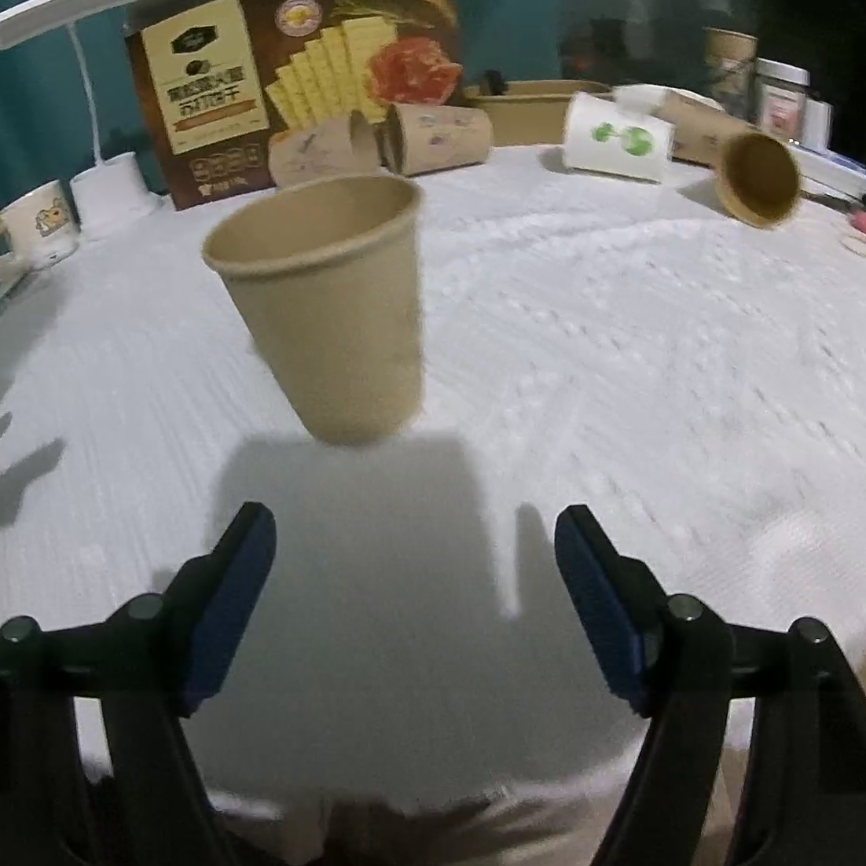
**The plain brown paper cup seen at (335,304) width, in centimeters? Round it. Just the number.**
6

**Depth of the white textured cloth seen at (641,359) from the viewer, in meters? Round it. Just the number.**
0.19

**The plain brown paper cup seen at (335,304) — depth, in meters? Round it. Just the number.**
0.14

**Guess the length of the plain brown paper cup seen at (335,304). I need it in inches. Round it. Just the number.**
4

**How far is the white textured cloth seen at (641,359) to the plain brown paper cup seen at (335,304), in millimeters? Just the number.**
136

